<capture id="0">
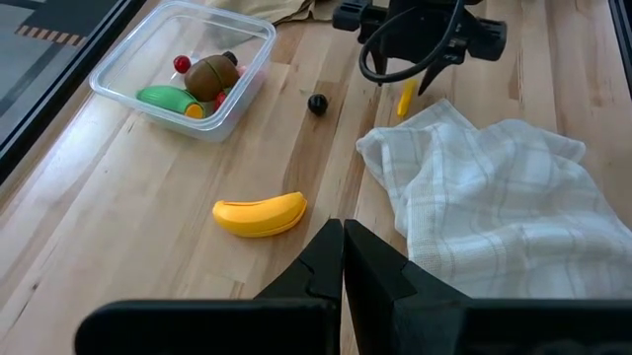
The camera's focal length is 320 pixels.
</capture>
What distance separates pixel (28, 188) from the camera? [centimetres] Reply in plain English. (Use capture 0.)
It's 36.7 cm away.
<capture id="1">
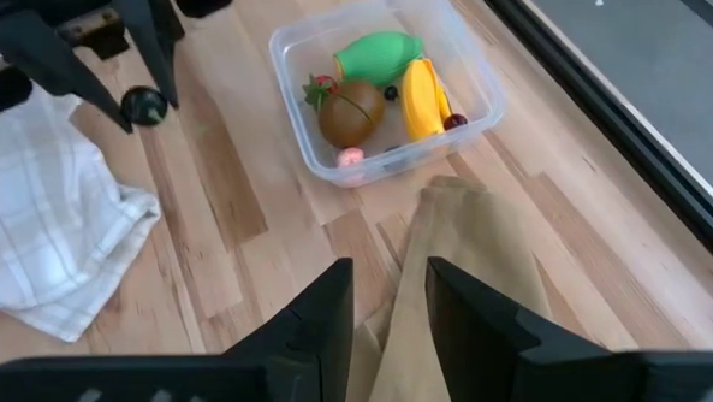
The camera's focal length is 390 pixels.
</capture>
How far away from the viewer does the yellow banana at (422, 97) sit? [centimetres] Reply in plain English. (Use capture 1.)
Around 35.7 cm.
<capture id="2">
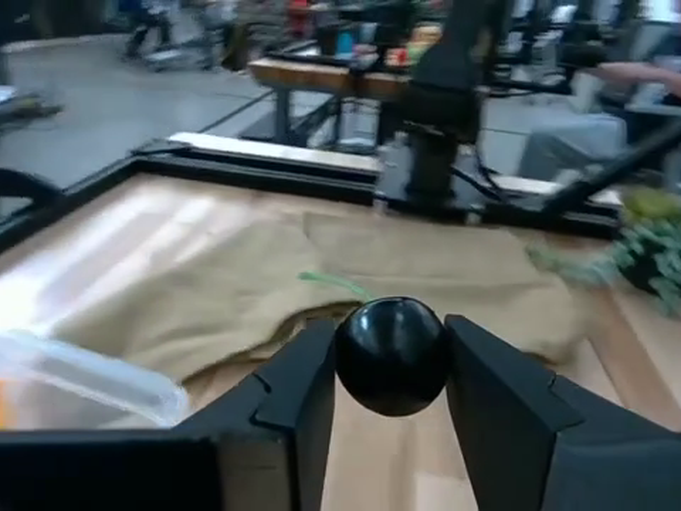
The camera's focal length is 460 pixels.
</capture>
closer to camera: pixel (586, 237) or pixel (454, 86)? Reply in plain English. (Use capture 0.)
Closer: pixel (586, 237)
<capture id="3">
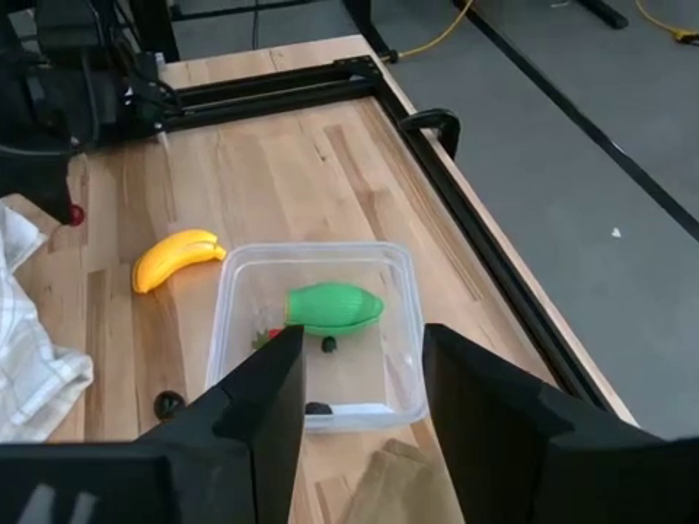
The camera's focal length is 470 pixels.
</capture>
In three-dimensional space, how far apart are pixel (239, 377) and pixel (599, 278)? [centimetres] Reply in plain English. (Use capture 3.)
173.5 cm
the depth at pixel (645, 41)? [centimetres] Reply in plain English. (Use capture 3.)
It's roughly 262.8 cm from the lens.
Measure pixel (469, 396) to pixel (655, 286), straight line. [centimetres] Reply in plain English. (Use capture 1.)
Straight line: 32.6 cm.
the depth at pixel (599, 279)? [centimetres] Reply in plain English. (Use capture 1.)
I'd estimate 31.5 cm.
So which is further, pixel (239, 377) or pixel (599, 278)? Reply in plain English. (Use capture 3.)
Probably pixel (599, 278).
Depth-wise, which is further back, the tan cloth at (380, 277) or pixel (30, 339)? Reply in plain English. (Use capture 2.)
That's the tan cloth at (380, 277).
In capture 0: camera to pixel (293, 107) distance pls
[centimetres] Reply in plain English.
41.3 cm from the camera.
